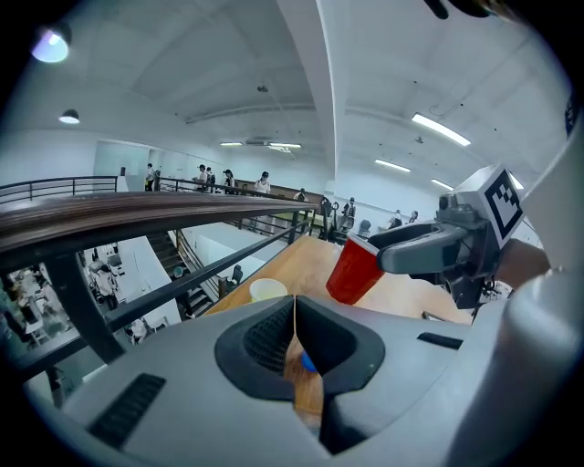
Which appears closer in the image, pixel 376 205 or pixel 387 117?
pixel 387 117

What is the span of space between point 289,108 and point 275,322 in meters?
4.346

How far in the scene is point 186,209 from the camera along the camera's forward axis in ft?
0.823

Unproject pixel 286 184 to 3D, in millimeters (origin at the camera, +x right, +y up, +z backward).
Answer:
(-243, 1969, -5709)

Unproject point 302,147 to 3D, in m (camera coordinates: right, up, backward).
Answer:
(0.387, 3.299, -4.954)

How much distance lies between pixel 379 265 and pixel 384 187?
6.031 meters

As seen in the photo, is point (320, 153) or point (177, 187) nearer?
point (177, 187)

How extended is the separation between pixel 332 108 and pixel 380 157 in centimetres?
418.5

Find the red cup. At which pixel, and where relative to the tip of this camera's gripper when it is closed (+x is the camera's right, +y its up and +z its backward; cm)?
(354, 272), offset (6.4, 0.5, -4.0)

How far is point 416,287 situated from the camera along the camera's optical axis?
1.810 ft

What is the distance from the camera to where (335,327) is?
65 mm

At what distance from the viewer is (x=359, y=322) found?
61 mm

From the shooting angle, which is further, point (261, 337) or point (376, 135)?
point (376, 135)

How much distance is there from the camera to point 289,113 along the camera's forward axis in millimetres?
3172

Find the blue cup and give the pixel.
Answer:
[307,366]

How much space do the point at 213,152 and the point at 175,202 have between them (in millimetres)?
7373

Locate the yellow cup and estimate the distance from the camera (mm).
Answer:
(267, 289), 280 mm

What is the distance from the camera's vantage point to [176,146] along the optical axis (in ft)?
12.418

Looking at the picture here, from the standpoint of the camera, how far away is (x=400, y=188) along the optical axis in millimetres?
4519

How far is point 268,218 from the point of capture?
9.936ft
